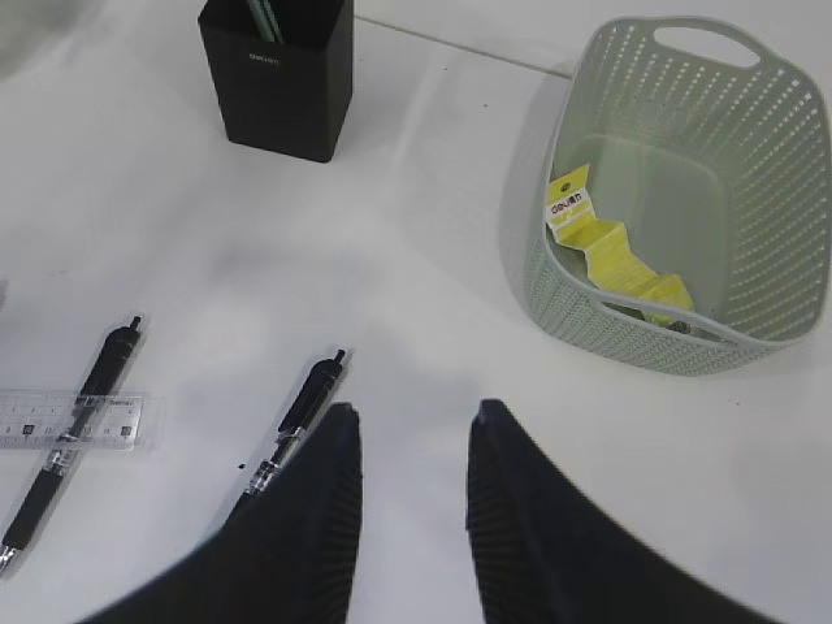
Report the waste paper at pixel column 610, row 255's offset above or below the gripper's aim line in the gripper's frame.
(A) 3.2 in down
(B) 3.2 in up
A
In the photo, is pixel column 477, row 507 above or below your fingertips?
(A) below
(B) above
A
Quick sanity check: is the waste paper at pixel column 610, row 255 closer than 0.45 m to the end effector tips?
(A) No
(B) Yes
B
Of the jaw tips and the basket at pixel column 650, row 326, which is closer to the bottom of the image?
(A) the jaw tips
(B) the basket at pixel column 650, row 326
A
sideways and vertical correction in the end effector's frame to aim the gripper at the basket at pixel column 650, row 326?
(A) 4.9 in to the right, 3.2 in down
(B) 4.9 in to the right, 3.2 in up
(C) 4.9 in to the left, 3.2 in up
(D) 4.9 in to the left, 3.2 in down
A
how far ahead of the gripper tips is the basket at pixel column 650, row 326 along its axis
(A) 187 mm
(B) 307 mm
A
